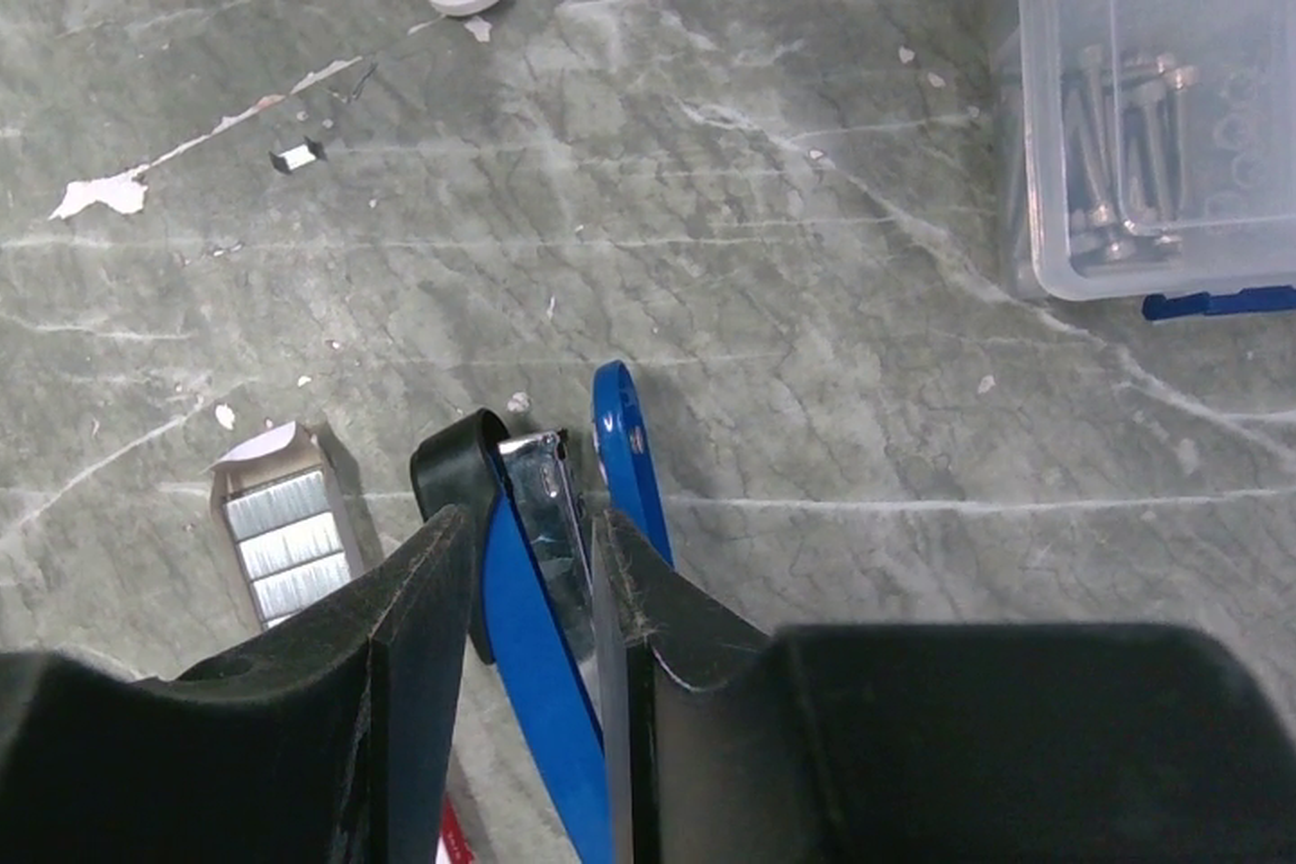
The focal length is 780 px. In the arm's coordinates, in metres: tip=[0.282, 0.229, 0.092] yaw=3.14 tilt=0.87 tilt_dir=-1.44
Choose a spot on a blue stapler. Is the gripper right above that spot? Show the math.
Blue stapler: at (526, 621)
Spot straight below the gripper: (574, 497)
Offset right in the image ≈ -0.012 m
Offset up in the image ≈ -0.033 m
Image right, in the arm's axes = (cos(yaw), sin(yaw)) = (cos(3.14), sin(3.14)) = (-1.000, 0.002)
Image up, in the arm's axes = (-sin(yaw), cos(yaw)) = (-0.002, -1.000)
Move = offset right · image right + offset up · image up = -0.012 · (-1.000, 0.002) + (-0.033) · (-0.002, -1.000) = (0.012, 0.033) m
Target = tip + move = (0.282, 0.229) + (0.012, 0.033) = (0.294, 0.262) m
Distance to move = √(0.012² + 0.033²) = 0.035 m
Lined up (within 0.02 m)? 0.035 ≥ 0.02, so no
